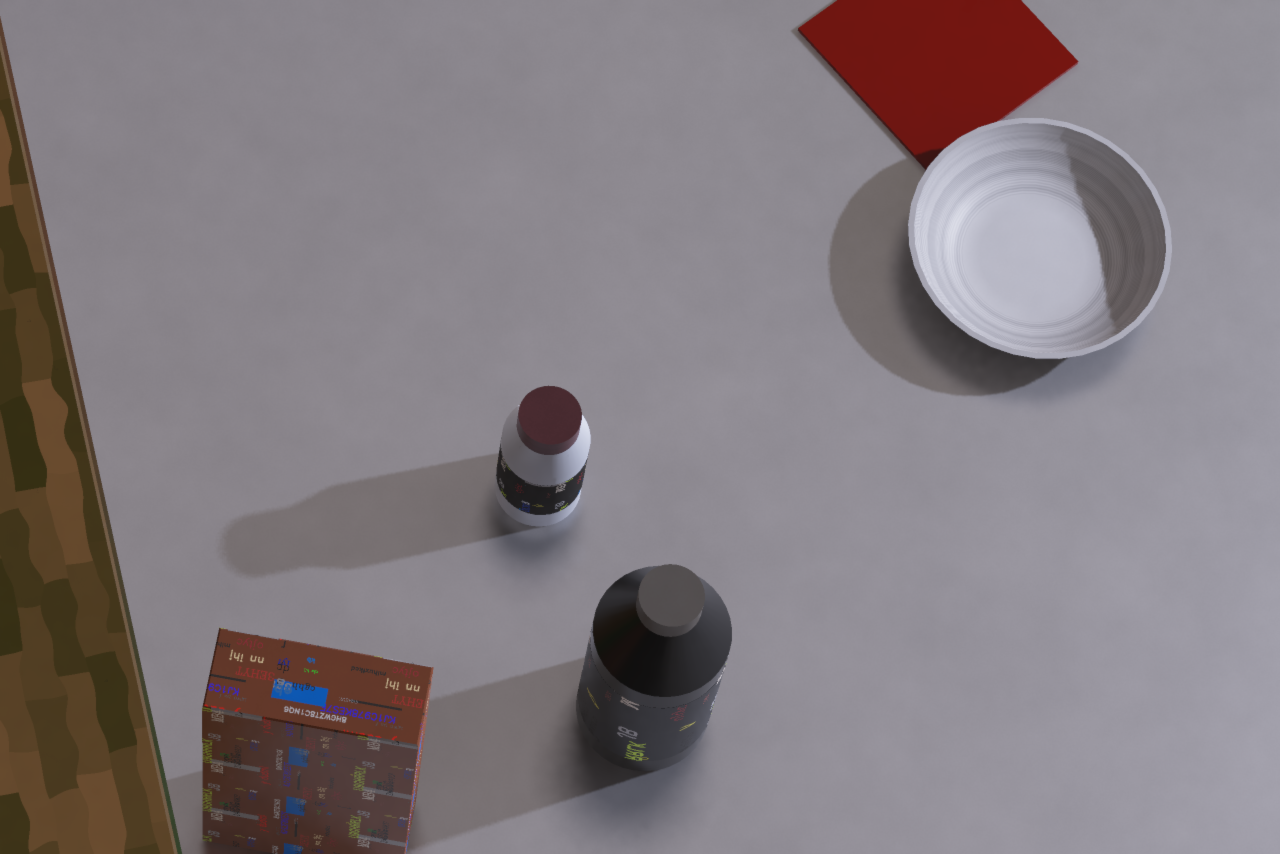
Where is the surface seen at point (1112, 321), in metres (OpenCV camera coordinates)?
(0.234, -0.052, 2.309)

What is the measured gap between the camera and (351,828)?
6.977 ft

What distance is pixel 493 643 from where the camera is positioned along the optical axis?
2230mm

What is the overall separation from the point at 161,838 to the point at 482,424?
0.708 m

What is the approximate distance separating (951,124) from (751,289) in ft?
0.458

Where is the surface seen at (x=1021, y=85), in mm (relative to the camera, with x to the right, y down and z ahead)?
(194, -174, 2370)

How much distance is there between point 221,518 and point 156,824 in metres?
0.693

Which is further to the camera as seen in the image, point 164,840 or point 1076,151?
point 164,840

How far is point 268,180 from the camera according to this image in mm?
2316

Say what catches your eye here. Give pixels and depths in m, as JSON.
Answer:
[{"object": "tile", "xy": [938, 63], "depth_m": 2.371}, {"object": "box", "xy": [310, 747], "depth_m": 2.033}]

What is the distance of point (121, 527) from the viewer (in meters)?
2.237

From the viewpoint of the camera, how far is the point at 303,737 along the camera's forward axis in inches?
79.62

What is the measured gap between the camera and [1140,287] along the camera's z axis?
7.597 feet

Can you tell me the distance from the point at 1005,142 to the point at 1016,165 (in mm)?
14

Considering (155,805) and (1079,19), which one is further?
(155,805)

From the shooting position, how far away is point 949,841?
2211mm

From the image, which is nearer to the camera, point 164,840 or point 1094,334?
point 1094,334

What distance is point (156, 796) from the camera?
9.533ft
